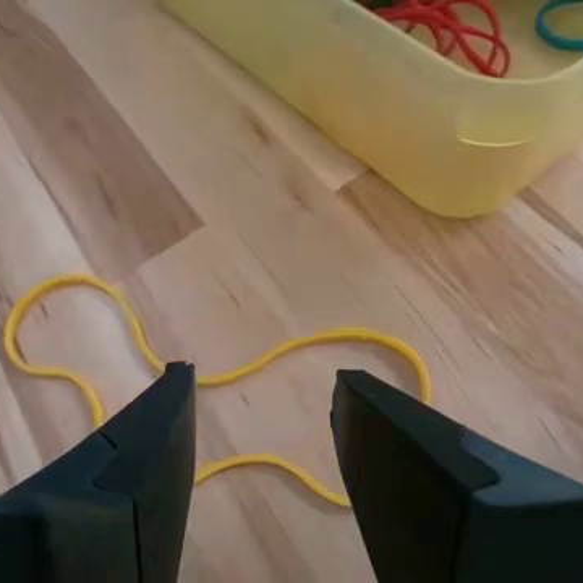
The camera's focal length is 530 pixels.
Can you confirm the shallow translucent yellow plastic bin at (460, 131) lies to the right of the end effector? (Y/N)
Y.

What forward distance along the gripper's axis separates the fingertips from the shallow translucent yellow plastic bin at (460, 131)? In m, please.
0.040 m.

